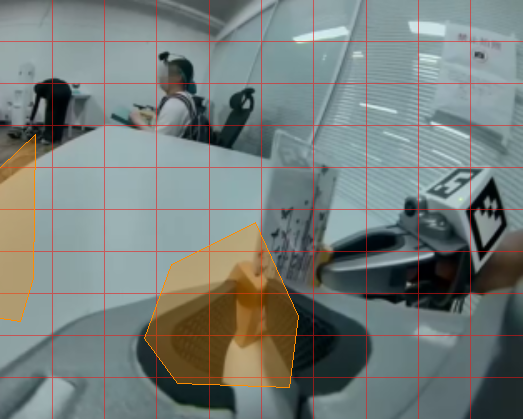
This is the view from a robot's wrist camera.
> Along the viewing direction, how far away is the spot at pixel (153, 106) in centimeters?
277.0cm.
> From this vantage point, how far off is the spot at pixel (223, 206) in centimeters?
32.1cm.
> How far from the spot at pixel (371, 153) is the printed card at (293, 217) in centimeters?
81.5cm.
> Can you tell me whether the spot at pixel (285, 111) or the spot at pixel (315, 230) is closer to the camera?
The spot at pixel (315, 230).
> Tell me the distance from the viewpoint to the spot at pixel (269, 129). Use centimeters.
130.4cm.
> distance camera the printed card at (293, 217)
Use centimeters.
11.1cm.
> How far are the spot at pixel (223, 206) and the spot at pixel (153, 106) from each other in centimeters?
384.9cm.
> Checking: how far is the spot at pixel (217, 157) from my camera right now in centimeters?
63.3cm.
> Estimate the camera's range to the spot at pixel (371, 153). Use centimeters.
70.4cm.
